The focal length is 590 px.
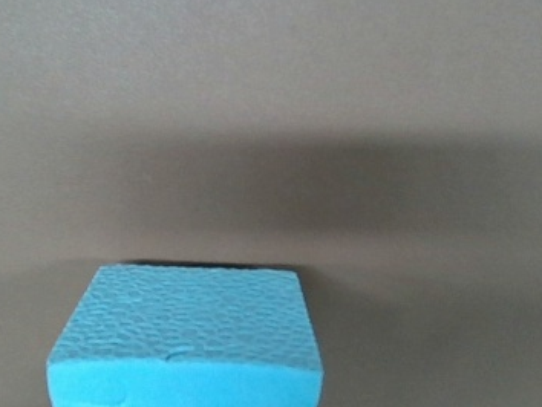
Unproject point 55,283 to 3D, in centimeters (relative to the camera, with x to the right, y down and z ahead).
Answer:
(-7.5, 2.8, 20.1)

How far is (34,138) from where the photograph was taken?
18.9 centimetres

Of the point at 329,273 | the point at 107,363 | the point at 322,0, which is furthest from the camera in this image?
the point at 329,273

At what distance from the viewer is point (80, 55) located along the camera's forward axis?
0.183 meters

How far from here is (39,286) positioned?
0.201 metres

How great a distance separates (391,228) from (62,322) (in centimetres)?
11.9

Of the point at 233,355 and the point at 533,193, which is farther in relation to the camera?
the point at 533,193

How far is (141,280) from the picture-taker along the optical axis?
16.8 centimetres

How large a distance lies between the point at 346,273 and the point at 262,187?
1.63 inches

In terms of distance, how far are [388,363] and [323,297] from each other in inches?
1.37

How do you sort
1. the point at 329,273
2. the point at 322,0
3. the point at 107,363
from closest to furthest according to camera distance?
the point at 107,363 → the point at 322,0 → the point at 329,273

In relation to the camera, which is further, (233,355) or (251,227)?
(251,227)

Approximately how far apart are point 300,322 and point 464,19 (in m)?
0.104

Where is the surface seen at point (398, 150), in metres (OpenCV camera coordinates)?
(0.040, -0.017, 0.193)

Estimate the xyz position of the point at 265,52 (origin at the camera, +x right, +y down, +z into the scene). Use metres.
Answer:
(-0.002, -0.046, 0.184)

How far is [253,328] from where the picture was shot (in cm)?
14.4

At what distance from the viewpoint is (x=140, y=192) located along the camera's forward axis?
19.4cm

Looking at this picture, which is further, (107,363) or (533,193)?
(533,193)

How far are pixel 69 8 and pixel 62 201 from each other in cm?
6.1

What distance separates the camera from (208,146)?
191 mm

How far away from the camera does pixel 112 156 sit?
0.627 feet

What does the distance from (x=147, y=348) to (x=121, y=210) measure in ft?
0.248

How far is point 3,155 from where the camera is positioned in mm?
190
